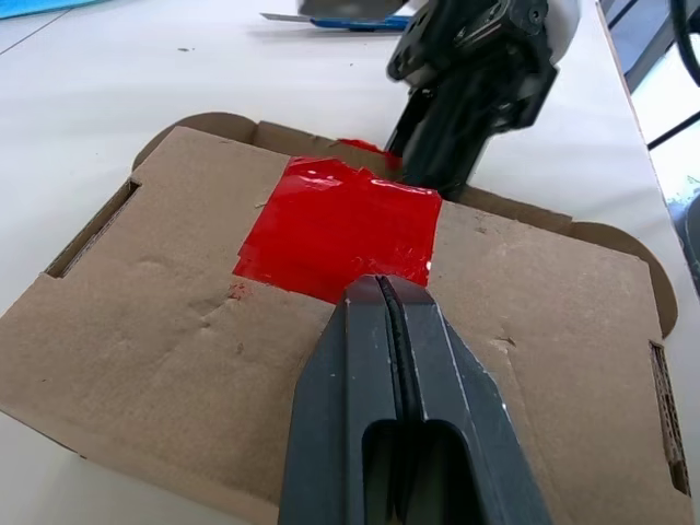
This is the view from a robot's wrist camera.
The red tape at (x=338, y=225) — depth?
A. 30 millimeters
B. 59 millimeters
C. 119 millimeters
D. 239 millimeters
C
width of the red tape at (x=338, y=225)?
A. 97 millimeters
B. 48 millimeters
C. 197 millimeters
B
